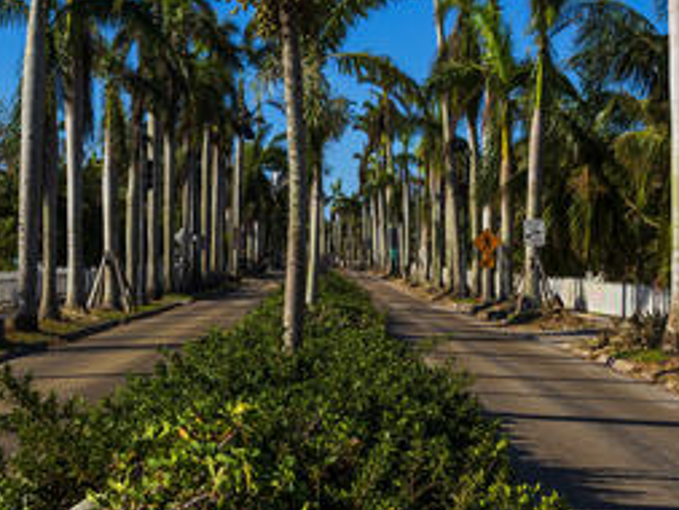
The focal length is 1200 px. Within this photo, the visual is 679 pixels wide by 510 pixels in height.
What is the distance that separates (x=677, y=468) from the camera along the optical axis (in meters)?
12.0

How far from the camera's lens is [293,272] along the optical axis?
49.7ft

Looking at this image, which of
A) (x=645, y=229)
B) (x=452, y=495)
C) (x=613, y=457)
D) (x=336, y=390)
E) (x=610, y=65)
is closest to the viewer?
(x=452, y=495)

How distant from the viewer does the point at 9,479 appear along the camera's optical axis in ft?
20.9

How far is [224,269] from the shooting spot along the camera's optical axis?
7182 cm

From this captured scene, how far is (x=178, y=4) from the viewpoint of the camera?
36120mm

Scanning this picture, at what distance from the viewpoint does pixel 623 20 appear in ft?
103

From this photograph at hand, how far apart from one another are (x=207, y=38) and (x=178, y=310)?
993 cm

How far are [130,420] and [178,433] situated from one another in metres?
1.25

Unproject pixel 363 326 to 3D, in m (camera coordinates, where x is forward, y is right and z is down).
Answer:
(17.08, 0.32, 0.97)

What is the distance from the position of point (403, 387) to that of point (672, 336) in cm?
1566

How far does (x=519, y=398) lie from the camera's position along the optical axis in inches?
685

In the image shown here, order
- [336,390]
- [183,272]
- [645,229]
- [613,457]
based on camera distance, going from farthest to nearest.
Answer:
[183,272]
[645,229]
[613,457]
[336,390]

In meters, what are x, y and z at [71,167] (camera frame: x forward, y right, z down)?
(34.50, -7.86, -2.55)

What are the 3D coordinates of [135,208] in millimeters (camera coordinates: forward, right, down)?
(42785, -7369, -1708)

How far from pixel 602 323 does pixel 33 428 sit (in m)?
30.1

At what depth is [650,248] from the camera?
40.1 meters

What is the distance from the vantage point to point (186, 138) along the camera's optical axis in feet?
190

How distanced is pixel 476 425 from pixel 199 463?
3.34m

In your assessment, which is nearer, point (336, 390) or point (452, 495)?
point (452, 495)

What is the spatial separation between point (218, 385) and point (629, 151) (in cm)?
2872
